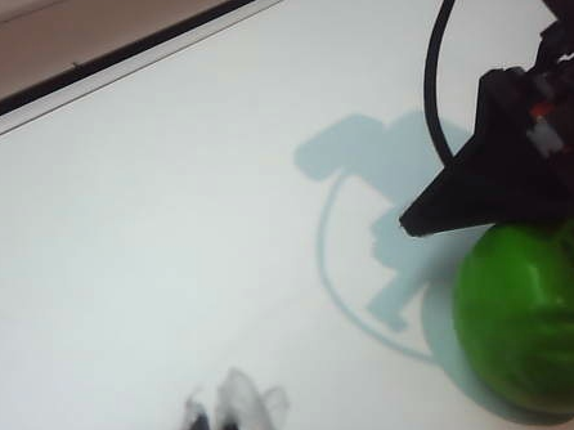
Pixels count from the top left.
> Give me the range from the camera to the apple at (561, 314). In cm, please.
~21.2 centimeters
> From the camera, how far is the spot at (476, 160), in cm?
~23.8 centimeters
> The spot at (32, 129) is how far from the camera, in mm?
~340 millimeters
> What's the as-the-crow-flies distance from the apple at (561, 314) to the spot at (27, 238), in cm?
~23.7 centimeters
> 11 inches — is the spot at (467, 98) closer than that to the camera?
No
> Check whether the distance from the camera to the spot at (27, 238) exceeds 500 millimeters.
No
